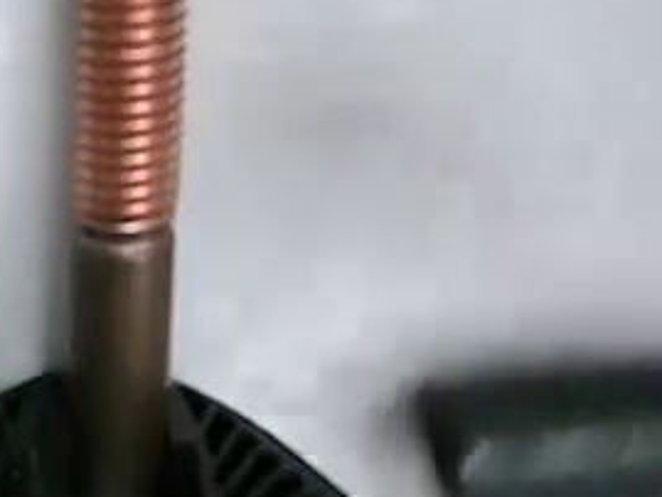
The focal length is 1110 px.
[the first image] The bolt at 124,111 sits 10 cm from the camera.
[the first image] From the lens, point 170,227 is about 11 cm away.
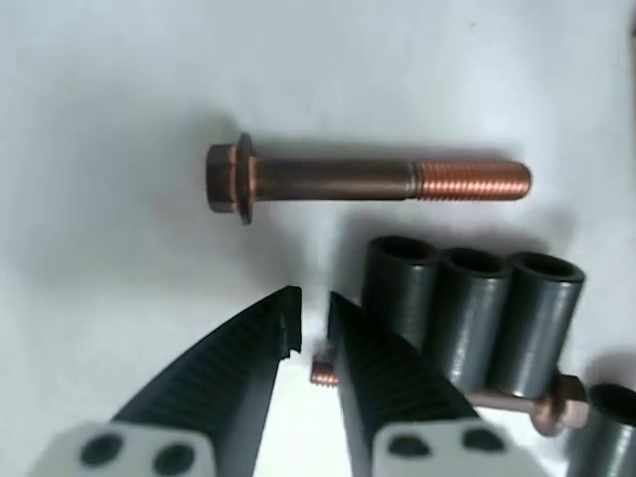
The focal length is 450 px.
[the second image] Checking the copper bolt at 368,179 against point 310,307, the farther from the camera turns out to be point 310,307.
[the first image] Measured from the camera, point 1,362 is 12 cm away.
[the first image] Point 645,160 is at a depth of 12 cm.
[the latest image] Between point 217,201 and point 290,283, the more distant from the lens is point 290,283.
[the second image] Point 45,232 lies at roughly 12 cm from the camera.
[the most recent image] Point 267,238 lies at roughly 12 cm from the camera.
